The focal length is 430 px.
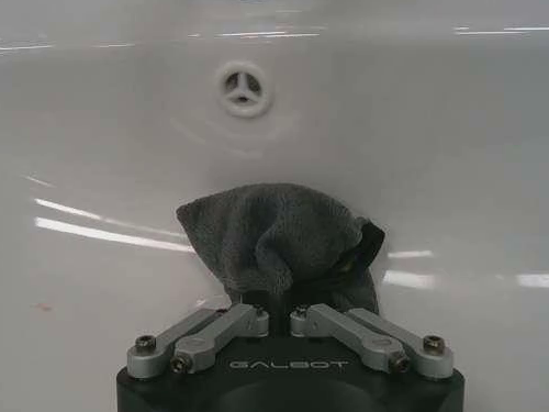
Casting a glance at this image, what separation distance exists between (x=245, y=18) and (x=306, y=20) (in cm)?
3.0

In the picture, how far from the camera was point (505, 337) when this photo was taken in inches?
8.06

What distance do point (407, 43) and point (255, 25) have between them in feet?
0.222

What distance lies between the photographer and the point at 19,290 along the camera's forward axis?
0.843ft

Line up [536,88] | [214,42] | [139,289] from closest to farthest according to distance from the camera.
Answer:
[536,88] → [214,42] → [139,289]

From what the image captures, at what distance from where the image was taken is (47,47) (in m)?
0.213

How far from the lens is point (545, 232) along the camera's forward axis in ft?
0.679

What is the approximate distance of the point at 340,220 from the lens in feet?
0.653

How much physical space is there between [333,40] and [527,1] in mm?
81

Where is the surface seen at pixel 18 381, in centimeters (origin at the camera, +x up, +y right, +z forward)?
(-9.6, -14.0, 22.7)

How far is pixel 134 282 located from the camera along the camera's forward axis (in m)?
0.251

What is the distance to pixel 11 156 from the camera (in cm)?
25.5

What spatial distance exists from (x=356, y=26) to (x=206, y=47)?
6.7 centimetres

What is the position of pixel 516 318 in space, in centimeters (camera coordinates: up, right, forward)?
(-5.2, 11.3, 20.7)

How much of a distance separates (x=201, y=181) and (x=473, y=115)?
0.139 m

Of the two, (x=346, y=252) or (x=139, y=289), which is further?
(x=139, y=289)

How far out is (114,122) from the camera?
229mm

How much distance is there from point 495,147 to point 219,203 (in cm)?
12.7

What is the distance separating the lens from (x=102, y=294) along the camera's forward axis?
0.250 m

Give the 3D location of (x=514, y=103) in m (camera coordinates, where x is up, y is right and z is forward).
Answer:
(0.042, 0.097, 0.179)

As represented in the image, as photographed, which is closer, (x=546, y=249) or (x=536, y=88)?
(x=536, y=88)

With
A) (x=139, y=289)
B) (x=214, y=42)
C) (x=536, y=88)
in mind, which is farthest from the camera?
(x=139, y=289)

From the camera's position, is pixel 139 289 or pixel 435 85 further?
pixel 139 289
